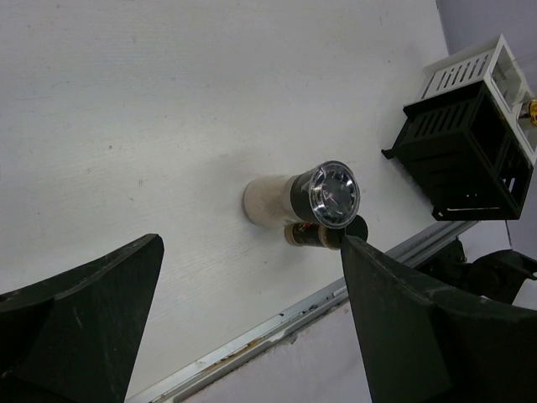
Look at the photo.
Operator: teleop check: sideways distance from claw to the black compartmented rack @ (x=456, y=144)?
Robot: right by 26.9 cm
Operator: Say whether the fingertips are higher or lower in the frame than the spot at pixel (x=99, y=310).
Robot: higher
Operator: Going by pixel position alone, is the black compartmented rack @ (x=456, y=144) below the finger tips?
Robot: no
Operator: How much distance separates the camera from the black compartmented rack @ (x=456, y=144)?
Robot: 44.7 cm
